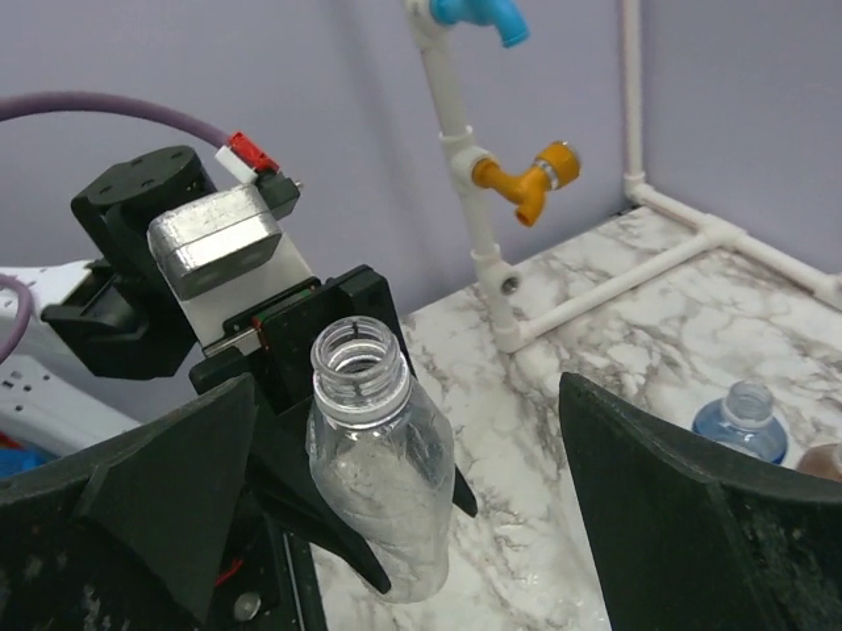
Question: In a photo editor, should I drag the small plain bottle near [738, 421] right or left to bring it horizontally closer to the squarish bottle near [378, 437]?
Options: right | left
Answer: left

Question: A laser rangefinder at the camera fires one pulse that strikes both the small plain bottle near [738, 421] and the squarish bottle near [378, 437]. Does the reflection off the small plain bottle near [738, 421] come back later?
Options: no | yes
Answer: yes

Question: With x set to the small plain bottle near [738, 421]'s center column, would img[:, :x] contain the squarish bottle near [378, 437]'s center?
Options: no | yes
Answer: yes

